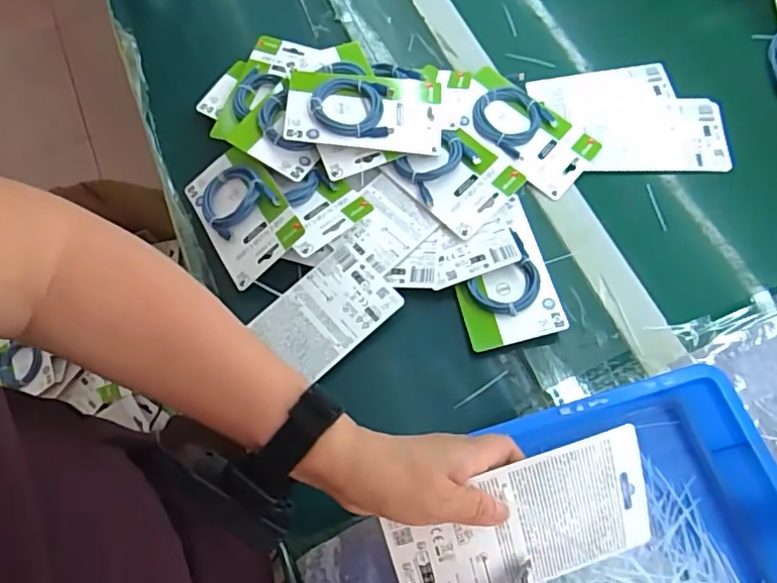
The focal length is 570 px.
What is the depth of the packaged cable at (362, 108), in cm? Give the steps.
Endpoints: (286, 102), (441, 120)
True span: about 18.1 cm
Span in the image = sqrt((441 - 286)^2 + (120 - 102)^2) = 156 px
Distance = focal length * true span / span in the image = 570 * 18.1 / 156 = 66.1 cm
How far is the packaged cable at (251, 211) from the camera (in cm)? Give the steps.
Endpoints: (211, 163), (275, 263)
True span: about 13.5 cm
Span in the image = sqrt((275 - 211)^2 + (263 - 163)^2) = 119 px
Distance = focal length * true span / span in the image = 570 * 13.5 / 119 = 64.7 cm
